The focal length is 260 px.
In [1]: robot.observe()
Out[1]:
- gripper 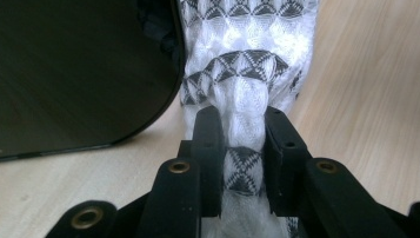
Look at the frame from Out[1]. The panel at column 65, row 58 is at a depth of 0.100 meters.
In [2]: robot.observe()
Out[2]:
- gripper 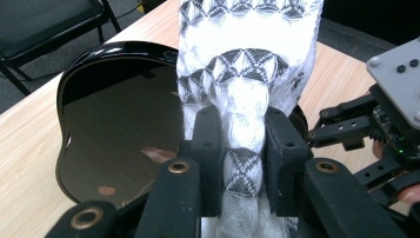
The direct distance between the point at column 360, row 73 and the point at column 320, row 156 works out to 0.187 meters.
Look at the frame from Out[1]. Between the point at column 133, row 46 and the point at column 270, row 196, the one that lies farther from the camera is the point at column 133, row 46.
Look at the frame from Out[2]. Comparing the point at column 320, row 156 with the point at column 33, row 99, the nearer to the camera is the point at column 320, row 156.
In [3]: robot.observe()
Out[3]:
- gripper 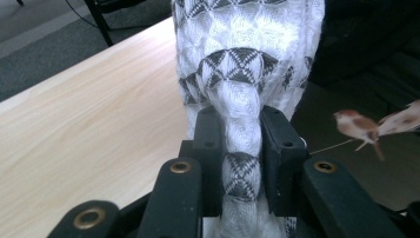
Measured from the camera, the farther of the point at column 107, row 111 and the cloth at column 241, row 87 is the point at column 107, row 111.
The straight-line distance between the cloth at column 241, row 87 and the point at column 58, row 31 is 1.558 meters.
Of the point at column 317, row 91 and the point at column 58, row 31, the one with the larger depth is the point at column 58, row 31.
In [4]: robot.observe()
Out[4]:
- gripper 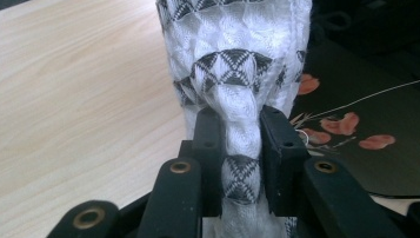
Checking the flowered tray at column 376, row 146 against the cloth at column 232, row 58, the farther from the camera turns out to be the flowered tray.
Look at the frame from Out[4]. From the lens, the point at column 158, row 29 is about 0.296 meters away.
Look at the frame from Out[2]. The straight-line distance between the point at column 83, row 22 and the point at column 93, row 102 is 0.925 meters.
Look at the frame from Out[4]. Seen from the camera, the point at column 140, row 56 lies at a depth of 0.280 meters.
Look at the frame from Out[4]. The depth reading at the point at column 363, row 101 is 0.261 meters.
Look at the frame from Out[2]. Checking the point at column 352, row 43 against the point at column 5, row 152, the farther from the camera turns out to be the point at column 352, row 43.
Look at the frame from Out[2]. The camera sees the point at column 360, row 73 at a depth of 0.440 meters.
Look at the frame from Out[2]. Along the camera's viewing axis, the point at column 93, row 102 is 0.154 meters out.
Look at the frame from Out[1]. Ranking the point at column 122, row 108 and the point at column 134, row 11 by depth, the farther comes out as the point at column 122, row 108.
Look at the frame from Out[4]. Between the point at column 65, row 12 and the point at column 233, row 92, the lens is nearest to the point at column 233, row 92.
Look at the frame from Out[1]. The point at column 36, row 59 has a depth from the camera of 0.098 meters.
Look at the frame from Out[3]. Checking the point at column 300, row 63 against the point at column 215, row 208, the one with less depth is the point at column 215, row 208.
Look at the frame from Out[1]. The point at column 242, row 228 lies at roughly 0.081 meters from the camera.
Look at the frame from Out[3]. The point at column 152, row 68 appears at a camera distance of 0.390 meters.
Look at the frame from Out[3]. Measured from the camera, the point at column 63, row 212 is 0.298 meters away.
